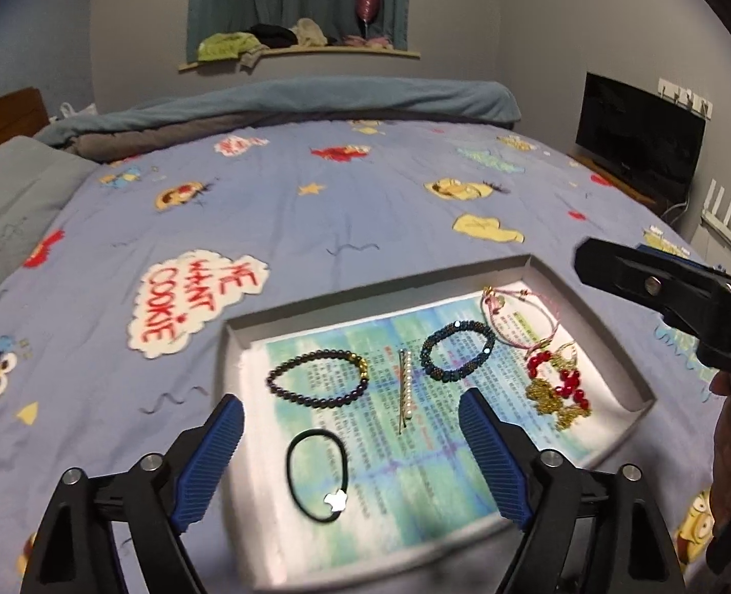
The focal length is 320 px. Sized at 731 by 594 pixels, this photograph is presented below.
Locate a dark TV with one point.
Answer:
[637,134]

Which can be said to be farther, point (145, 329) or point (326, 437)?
point (145, 329)

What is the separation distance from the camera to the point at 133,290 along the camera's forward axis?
28.4 cm

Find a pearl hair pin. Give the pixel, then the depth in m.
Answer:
(405, 385), 0.216 m

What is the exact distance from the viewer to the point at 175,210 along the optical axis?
0.43 metres

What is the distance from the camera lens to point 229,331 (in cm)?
22.7

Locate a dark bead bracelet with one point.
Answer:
(318, 378)

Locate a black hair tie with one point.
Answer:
(317,474)

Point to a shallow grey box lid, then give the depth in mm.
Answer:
[373, 292], 253 mm

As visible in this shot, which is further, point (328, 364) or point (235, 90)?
point (235, 90)

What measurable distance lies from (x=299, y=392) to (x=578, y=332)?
244 millimetres

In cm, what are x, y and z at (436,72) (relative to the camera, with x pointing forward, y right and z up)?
(184.8, 53.6, 165.4)

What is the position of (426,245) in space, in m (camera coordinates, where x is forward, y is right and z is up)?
(0.353, 0.070, 0.059)

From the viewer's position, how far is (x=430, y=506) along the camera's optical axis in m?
0.15

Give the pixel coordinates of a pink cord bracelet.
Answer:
(519, 315)

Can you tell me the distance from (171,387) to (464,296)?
10.41 inches

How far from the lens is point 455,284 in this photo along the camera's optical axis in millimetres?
276

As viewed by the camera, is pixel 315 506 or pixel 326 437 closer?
pixel 315 506

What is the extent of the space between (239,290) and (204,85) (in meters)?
2.04

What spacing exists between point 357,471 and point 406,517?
1.66 inches

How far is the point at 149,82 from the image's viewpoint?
1.33 meters

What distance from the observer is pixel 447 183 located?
0.51 m

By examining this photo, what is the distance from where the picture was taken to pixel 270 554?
4.95 inches
